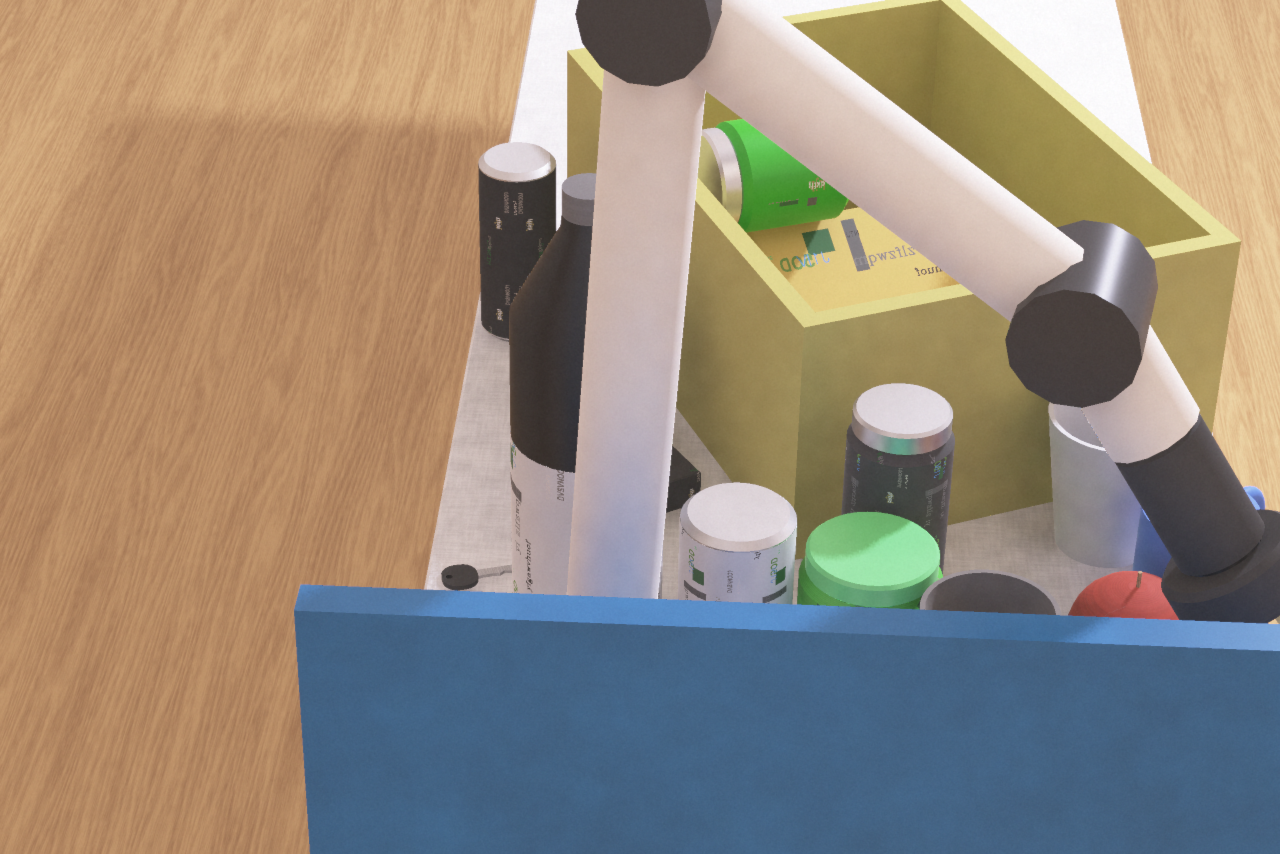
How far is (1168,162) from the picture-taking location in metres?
3.614

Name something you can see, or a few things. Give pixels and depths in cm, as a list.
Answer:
- can (512, 224): 189.9 cm

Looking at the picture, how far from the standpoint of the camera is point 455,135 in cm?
364.8

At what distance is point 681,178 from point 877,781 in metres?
0.294

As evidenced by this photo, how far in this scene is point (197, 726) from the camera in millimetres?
2630

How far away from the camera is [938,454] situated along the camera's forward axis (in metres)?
1.609

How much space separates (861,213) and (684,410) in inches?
7.16

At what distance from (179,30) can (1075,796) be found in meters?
2.830

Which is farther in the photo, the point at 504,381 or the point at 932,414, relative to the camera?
the point at 504,381

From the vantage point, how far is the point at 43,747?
2601mm

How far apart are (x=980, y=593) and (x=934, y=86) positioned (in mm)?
609

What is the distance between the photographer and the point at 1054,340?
1270 mm

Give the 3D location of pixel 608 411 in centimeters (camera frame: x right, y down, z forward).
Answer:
(-1.5, -0.8, 135.9)

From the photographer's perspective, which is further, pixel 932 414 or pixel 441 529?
pixel 441 529

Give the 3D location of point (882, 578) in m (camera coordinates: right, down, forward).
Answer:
(0.135, 0.085, 1.561)

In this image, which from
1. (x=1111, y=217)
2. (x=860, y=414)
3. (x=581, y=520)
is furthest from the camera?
(x=1111, y=217)

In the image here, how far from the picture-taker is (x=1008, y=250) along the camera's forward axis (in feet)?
4.153

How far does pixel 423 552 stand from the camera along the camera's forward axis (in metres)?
2.869
